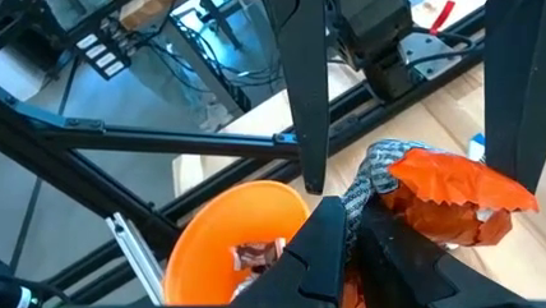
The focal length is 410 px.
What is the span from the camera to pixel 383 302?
0.08m

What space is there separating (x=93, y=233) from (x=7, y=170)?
1607mm

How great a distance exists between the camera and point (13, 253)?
2.48 metres

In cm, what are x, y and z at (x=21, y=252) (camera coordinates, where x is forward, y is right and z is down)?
(245.7, -138.0, 54.3)

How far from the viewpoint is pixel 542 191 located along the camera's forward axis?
0.36m

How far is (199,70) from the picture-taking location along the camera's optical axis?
5.222ft

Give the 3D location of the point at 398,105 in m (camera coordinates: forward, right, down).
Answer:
(0.508, 0.158, -0.061)

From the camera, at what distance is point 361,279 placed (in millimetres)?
96

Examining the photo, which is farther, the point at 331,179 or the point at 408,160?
the point at 331,179

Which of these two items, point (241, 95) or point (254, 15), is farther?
point (254, 15)

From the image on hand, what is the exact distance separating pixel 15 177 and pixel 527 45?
3625 mm

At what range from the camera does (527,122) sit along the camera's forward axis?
0.09m

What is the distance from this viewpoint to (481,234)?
0.09 m

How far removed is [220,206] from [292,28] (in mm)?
337

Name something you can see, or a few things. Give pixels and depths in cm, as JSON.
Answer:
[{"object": "red candy", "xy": [444, 196], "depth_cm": 8.8}]

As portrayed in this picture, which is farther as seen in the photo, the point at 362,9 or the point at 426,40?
the point at 426,40

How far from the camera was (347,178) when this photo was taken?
0.50 m
